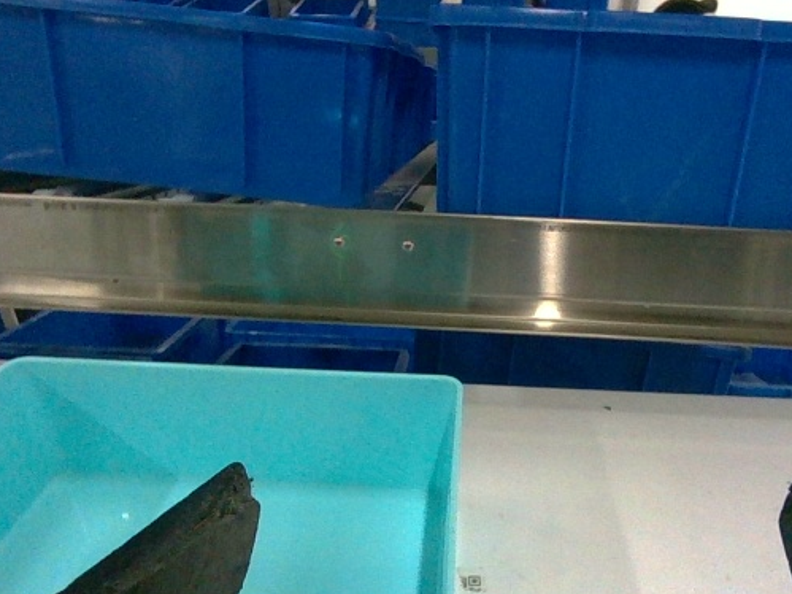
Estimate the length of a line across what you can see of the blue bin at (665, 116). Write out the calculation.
True size ≈ 14.9 cm
Opposite edges: (660, 221), (671, 16)
Size in the image = √((671 - 660)² + (221 - 16)²) = 205 px
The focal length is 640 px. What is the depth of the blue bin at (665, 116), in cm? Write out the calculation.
Depth = focal length · true size / size in the image = 640 · 14.9 / 205 = 46.5 cm
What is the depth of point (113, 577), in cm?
7.3
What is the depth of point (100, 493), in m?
0.460
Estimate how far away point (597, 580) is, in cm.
41.4
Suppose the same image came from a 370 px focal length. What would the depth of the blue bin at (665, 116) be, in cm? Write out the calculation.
Depth = focal length · true size / size in the image = 370 · 14.9 / 205 = 26.9 cm
